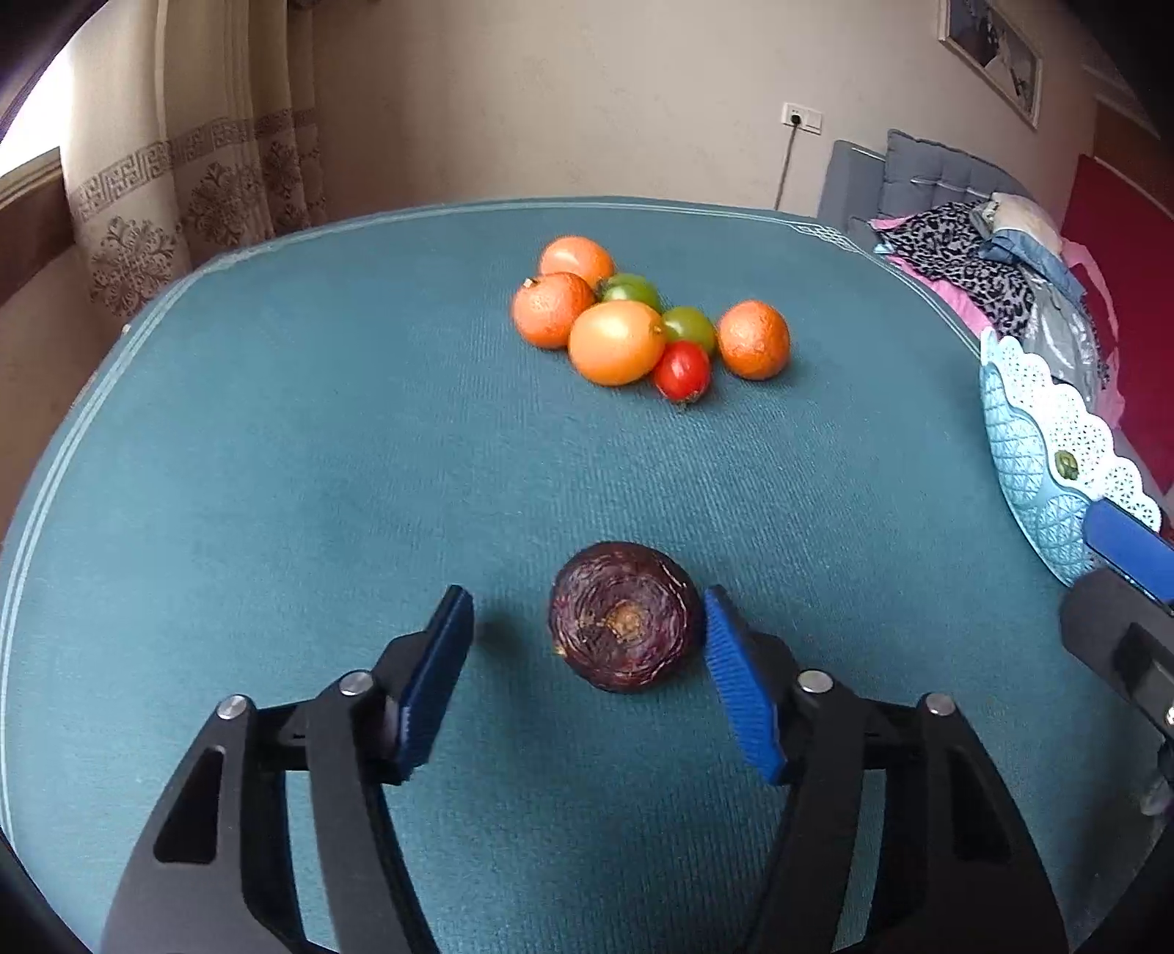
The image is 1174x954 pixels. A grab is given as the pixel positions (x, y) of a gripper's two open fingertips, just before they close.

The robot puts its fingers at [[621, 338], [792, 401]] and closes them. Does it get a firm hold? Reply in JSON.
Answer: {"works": false, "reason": "blocked"}

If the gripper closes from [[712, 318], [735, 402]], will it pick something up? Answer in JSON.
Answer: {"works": true}

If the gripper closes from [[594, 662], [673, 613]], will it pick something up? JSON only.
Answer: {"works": false, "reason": "too_narrow"}

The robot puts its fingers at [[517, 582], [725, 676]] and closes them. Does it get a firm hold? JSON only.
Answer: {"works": true}

